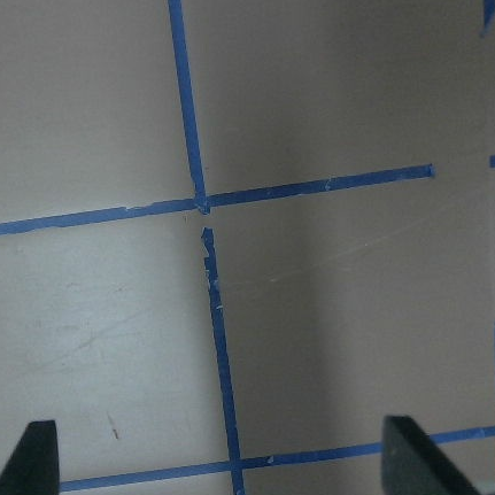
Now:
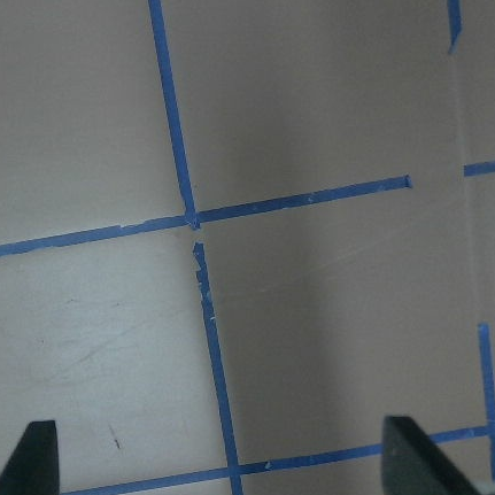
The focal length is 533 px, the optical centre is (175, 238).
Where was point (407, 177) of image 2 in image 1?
[429, 166]
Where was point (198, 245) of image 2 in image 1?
[206, 230]
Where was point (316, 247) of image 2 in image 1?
[331, 236]
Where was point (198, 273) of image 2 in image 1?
[206, 260]
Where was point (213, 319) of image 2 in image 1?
[219, 308]
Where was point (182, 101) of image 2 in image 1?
[195, 77]
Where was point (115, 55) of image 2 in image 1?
[126, 24]
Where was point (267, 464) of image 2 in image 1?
[269, 459]
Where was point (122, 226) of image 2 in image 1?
[128, 208]
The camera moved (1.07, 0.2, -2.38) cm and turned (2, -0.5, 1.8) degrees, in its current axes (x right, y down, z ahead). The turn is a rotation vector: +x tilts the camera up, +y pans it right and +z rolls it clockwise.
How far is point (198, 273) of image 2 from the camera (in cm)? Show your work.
Match in image 1: (206, 260)
Lens distortion: small
Without the rotation = (206, 260) rotated by (-2, 0.5, -1.8) degrees = (212, 278)
Disparity in x = 212 − 198 = 14 px
Pixels from centre = 212 − 175 = 37 px
Depth = (focal length × move right − pixels from centre × move ahead) ÷ disparity = (533 × 1.07 − 37 × (-2.38)) ÷ 14 = (570.31 − (-88.06)) ÷ 14 = 658.37 ÷ 14 = 47.0 cm
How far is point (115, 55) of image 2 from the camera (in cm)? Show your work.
Match in image 1: (126, 24)
Lens distortion: small
Without the rotation = (126, 24) rotated by (-2, 0.5, -1.8) degrees = (125, 47)
Disparity in x = 125 − 115 = 10 px
Pixels from centre = 125 − 175 = -50 px
Depth = (focal length × move right − pixels from centre × move ahead) ÷ disparity = (533 × 1.07 − (-50) × (-2.38)) ÷ 10 = (570.31 − 119) ÷ 10 = 451.31 ÷ 10 = 45.1 cm
